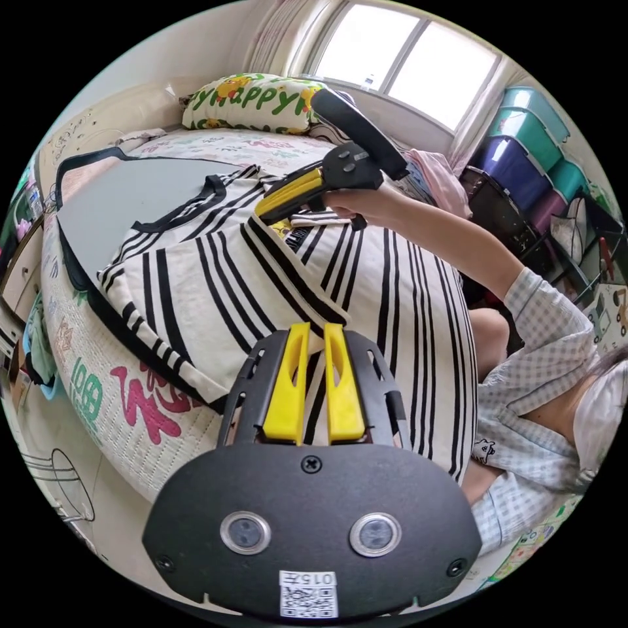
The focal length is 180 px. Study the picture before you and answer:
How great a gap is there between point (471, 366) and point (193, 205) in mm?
580

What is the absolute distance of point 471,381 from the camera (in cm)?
24.5

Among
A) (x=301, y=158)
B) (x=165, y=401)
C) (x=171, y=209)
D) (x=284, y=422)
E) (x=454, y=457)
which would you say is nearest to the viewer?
(x=284, y=422)

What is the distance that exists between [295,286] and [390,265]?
188 millimetres

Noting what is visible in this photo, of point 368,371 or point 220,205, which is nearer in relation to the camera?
point 368,371

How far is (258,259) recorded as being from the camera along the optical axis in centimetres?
21.9

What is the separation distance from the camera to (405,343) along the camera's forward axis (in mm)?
233

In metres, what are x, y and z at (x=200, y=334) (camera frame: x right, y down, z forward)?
(-0.117, 0.015, 0.160)

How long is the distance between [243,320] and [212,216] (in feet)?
0.638

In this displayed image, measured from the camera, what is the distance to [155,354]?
133mm

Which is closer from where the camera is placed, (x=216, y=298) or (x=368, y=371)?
(x=368, y=371)

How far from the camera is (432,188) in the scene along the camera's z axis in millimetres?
561

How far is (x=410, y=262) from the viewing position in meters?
0.334

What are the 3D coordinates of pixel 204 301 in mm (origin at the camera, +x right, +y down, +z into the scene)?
(-123, -19, 176)

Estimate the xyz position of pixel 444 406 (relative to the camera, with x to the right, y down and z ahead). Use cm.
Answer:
(17.8, 12.2, 20.6)

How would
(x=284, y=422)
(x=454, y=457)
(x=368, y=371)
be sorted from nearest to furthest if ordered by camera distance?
(x=284, y=422), (x=368, y=371), (x=454, y=457)

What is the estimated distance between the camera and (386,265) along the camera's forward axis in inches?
11.86

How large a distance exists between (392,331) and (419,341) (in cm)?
5.1

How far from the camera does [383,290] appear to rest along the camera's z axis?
267 mm

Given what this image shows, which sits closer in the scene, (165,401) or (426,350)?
(165,401)

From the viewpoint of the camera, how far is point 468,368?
0.255 m

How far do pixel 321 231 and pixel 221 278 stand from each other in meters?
0.181

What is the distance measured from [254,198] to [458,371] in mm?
473
